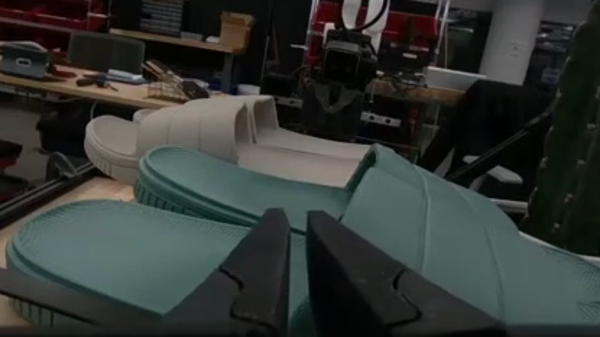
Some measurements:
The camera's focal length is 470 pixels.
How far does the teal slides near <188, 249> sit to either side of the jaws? 3.7 cm left
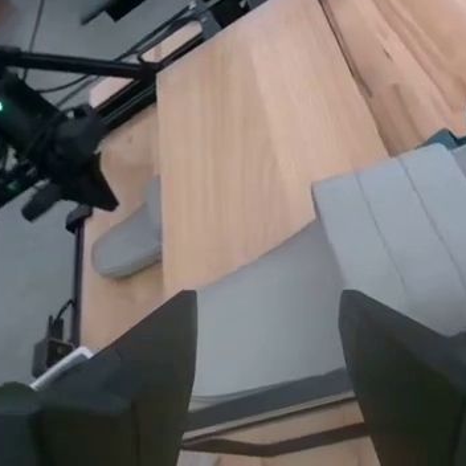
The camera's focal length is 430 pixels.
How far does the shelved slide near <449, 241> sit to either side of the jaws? 8.4 cm right
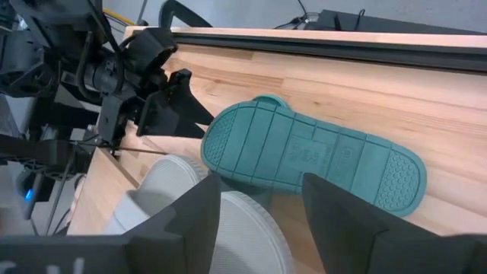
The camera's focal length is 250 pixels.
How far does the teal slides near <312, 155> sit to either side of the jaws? 6.8 cm right
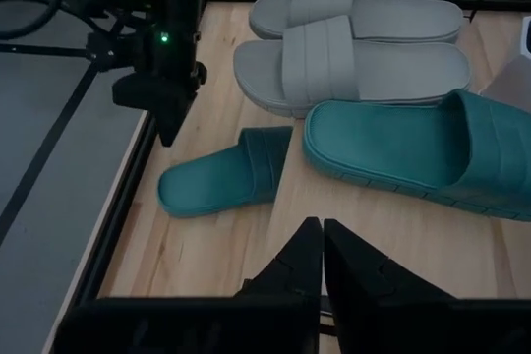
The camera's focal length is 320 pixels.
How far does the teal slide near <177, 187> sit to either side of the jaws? 17.4 cm left
